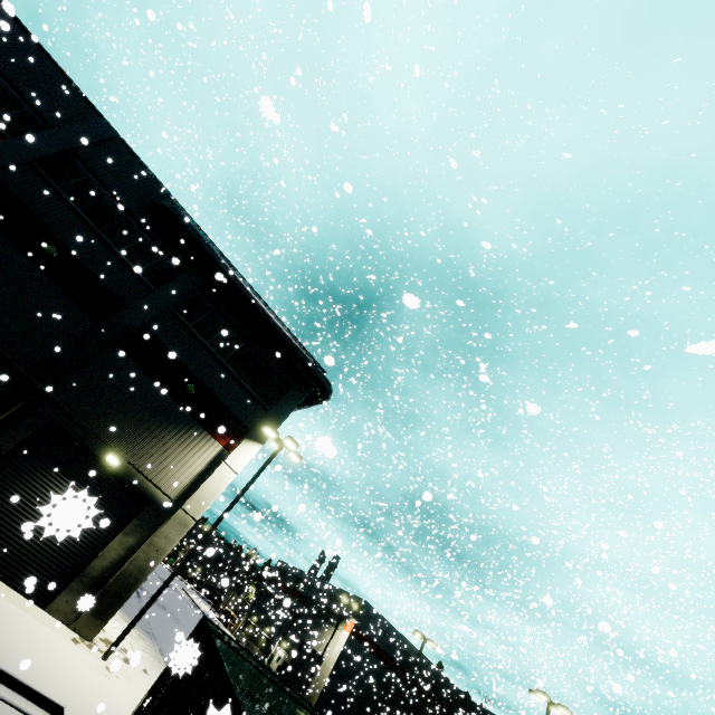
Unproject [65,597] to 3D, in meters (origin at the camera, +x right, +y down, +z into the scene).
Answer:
(-10.52, 8.63, 12.88)

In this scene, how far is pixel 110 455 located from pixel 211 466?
13.4 feet

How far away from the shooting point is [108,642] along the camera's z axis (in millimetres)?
14141

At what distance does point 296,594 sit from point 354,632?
1333cm

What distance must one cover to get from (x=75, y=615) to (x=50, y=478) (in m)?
4.97

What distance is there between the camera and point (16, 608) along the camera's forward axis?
1109 centimetres

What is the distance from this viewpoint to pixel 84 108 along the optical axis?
17.2 metres

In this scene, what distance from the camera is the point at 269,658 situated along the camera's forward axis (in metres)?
42.8

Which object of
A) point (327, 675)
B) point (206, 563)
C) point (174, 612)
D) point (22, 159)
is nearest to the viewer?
point (22, 159)

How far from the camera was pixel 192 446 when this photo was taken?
16484mm

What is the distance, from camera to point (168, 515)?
50.2 ft

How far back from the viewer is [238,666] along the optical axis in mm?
3648

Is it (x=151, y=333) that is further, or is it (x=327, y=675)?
(x=327, y=675)

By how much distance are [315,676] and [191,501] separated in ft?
113

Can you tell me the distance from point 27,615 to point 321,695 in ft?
116

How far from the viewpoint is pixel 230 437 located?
57.7 feet

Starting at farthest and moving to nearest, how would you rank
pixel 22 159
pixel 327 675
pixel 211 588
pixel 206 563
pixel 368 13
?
pixel 206 563
pixel 211 588
pixel 327 675
pixel 22 159
pixel 368 13

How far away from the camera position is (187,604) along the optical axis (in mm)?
45281

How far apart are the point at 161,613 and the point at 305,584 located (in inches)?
979

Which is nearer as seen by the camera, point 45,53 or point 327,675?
point 45,53

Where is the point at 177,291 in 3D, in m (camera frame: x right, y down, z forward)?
(-8.84, -3.26, 17.52)

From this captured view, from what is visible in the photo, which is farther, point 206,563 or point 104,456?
point 206,563

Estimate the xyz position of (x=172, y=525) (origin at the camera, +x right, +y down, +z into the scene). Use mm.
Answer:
(-7822, 7113, 15125)
